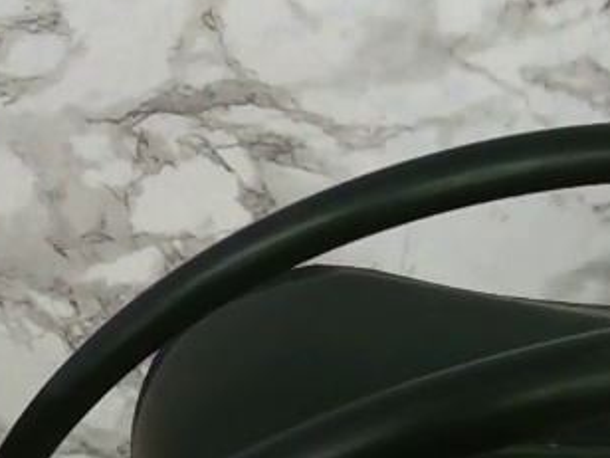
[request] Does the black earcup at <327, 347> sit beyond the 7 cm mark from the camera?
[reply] Yes.
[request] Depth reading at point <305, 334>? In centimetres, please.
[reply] About 10 cm.
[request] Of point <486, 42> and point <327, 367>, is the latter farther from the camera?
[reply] No.
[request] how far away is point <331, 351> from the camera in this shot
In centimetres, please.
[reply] About 9 cm.
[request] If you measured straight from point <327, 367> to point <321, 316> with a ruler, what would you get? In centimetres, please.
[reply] About 1 cm.
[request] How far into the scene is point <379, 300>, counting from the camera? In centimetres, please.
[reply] About 10 cm.
